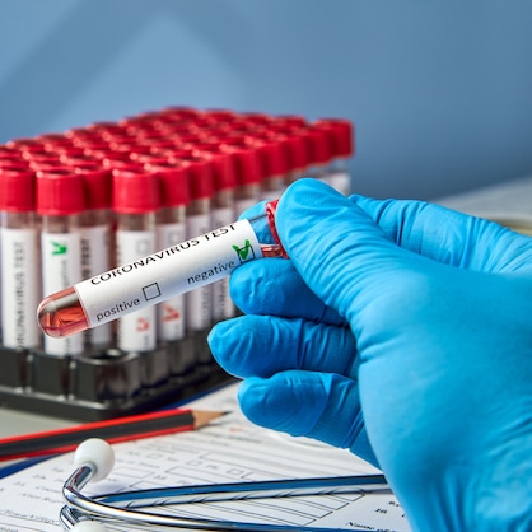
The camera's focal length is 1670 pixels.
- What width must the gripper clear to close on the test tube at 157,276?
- 1.5 cm, roughly.
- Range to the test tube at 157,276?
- 53.7 cm.
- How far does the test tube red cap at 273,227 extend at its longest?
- 1.9 cm end to end.
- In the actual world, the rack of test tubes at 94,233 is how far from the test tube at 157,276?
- I'd say 12.9 cm.
